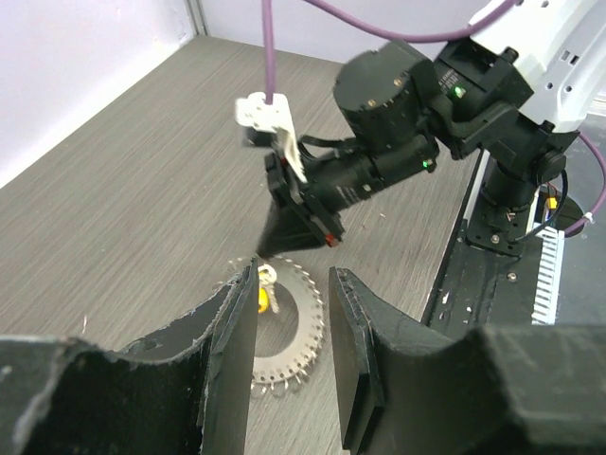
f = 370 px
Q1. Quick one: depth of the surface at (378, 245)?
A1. In this image, the depth of the surface at (378, 245) is roughly 19.8 inches.

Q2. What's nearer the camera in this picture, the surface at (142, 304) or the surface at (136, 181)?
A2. Comparing the surface at (142, 304) with the surface at (136, 181), the nearer to the camera is the surface at (142, 304).

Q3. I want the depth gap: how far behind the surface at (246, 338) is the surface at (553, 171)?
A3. The additional distance from the camera to the surface at (553, 171), beyond the surface at (246, 338), is 12.3 inches.

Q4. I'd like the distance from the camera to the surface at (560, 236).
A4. The range from the camera to the surface at (560, 236) is 19.3 inches.

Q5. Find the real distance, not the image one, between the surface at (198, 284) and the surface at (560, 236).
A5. The vector from the surface at (198, 284) to the surface at (560, 236) has a length of 19.0 inches.

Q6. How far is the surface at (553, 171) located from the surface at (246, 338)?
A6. The direct distance between the surface at (553, 171) and the surface at (246, 338) works out to 17.6 inches.

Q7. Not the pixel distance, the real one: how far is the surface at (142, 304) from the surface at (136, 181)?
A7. As the crow flies, the surface at (142, 304) to the surface at (136, 181) is 9.1 inches.

